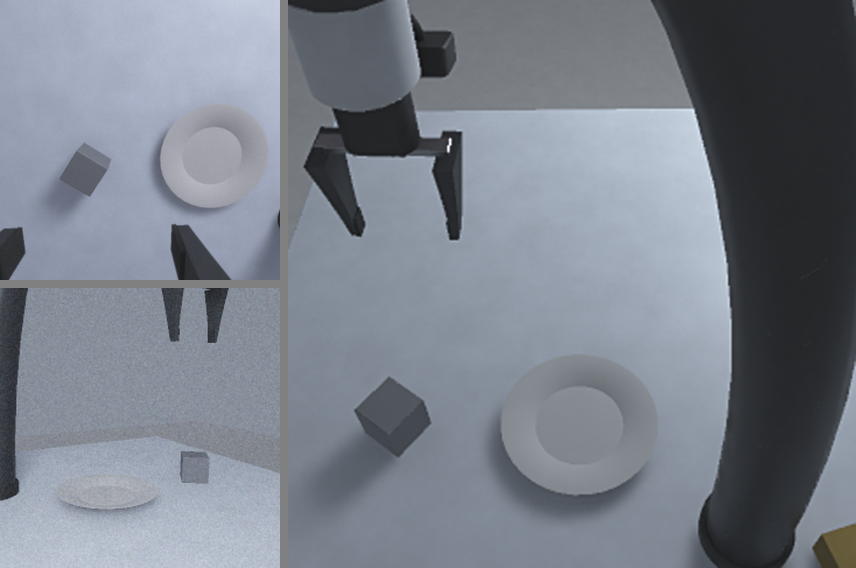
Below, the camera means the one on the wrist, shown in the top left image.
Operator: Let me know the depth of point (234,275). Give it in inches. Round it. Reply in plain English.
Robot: Looks like 17 inches.
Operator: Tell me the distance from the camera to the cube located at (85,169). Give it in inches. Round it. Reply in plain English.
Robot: I'd estimate 13 inches.
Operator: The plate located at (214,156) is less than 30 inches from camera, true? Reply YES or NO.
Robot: YES.
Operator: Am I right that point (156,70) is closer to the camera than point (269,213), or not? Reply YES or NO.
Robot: YES.
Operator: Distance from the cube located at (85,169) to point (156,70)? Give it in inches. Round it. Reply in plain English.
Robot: Around 7 inches.
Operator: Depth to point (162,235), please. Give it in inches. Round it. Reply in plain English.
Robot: I'd estimate 16 inches.
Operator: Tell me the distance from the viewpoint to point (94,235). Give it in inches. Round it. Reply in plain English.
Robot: Roughly 16 inches from the viewpoint.
